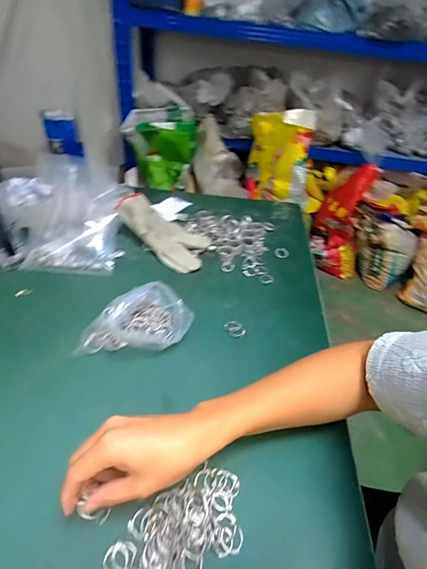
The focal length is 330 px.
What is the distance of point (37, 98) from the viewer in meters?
2.147

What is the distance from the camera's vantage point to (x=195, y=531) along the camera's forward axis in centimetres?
28.7

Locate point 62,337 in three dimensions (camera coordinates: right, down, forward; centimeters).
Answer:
(-20.5, 7.2, 44.2)

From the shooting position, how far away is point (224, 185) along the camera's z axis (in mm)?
1510

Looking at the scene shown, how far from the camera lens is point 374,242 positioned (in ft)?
5.553

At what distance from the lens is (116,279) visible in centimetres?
53.9

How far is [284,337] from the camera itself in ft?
1.566

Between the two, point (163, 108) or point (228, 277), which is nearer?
point (228, 277)

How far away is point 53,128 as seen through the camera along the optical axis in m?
1.767

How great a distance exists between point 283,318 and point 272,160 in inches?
46.80

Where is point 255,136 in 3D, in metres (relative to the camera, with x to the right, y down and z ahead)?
(0.194, -0.677, 1.491)

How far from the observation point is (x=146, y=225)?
0.605 metres

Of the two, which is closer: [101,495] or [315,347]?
[101,495]

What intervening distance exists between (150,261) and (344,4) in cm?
143.0

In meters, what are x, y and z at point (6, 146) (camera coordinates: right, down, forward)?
(-1.312, -0.877, 2.069)

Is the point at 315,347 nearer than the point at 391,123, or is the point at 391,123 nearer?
the point at 315,347

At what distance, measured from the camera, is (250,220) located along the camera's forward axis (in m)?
0.662

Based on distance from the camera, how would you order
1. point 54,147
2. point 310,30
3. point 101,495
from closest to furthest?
point 101,495, point 310,30, point 54,147

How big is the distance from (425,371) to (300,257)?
369mm

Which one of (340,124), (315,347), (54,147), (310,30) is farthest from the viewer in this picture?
(54,147)

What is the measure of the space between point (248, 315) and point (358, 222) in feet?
4.643

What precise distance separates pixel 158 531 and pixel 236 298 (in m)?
0.317

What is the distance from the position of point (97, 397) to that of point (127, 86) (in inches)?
62.20
